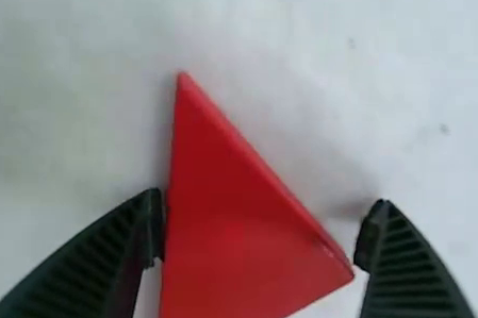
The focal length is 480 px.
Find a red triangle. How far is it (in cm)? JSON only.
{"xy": [249, 256], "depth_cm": 12.4}
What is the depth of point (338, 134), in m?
0.110
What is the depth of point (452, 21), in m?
0.098
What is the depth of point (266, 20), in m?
0.100
